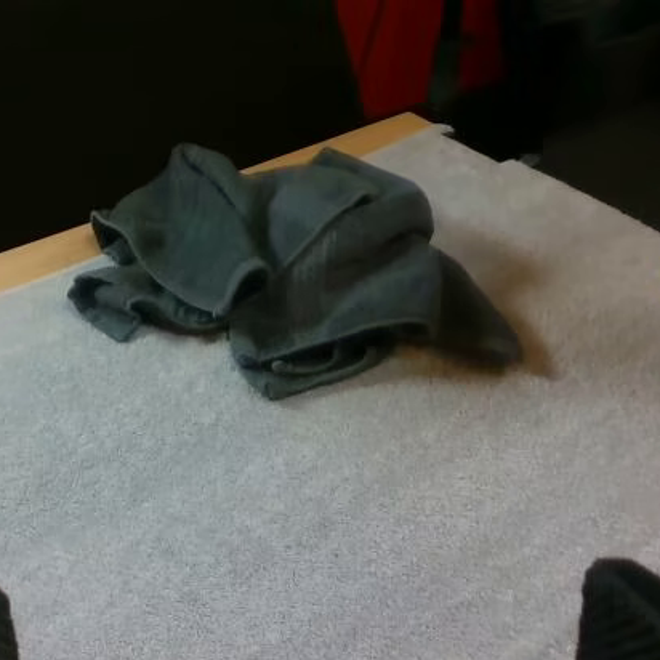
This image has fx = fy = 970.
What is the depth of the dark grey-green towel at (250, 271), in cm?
66.5
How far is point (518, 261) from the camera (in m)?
0.717
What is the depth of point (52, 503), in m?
0.543
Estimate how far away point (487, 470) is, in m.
0.556
